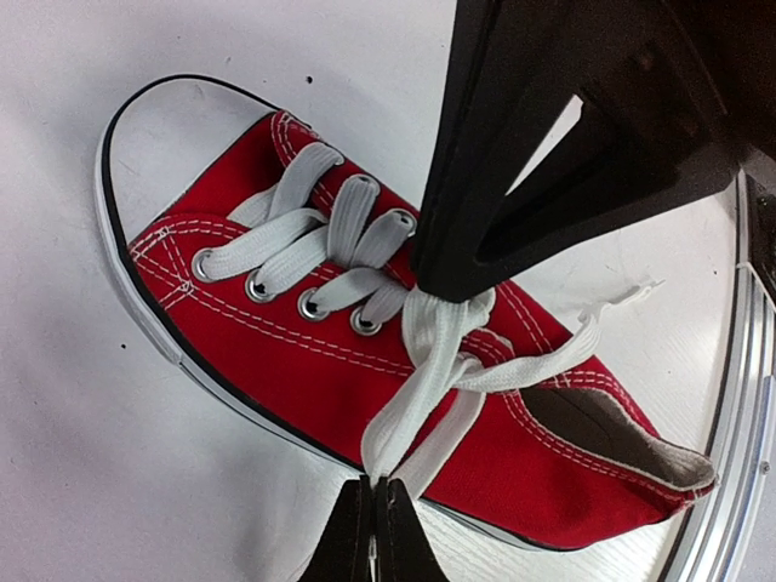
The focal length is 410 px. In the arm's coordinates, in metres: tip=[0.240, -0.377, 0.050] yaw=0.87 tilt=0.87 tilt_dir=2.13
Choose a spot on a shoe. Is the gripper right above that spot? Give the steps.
Shoe: at (260, 251)
Spot straight below the gripper: (333, 475)
Error right in the image ~ -0.032 m
Error up in the image ~ 0.062 m
Image right, in the arm's axes = (cos(yaw), sin(yaw)) = (cos(0.87), sin(0.87)) = (0.645, 0.764)
Image up, in the arm's axes = (-sin(yaw), cos(yaw)) = (-0.764, 0.645)
Move = error right * image right + error up * image up = -0.032 * (0.645, 0.764) + 0.062 * (-0.764, 0.645) = (-0.068, 0.016) m
New position = tip + move = (0.240, -0.377) + (-0.068, 0.016) = (0.172, -0.361) m
Distance to move = sqrt((-0.068)**2 + 0.016**2) = 0.070 m
Lined up (within 0.02 m)? 0.070 >= 0.02, so no
